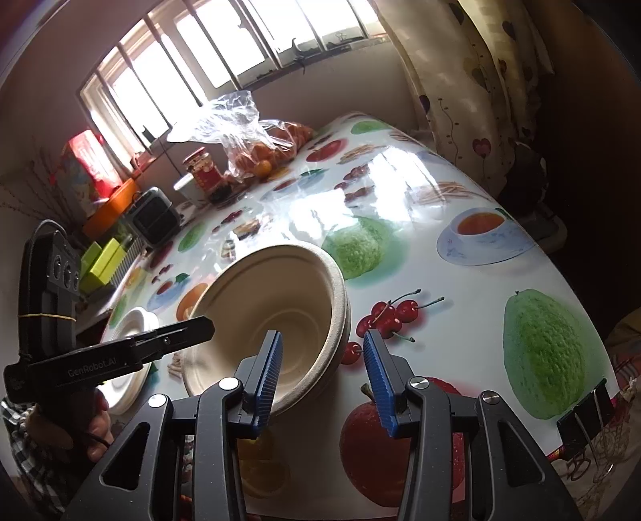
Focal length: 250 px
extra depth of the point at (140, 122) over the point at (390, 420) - 21 inches
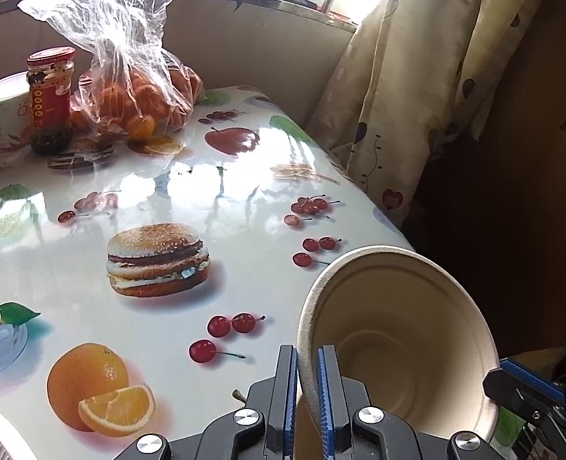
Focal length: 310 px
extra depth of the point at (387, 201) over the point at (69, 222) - 14 inches
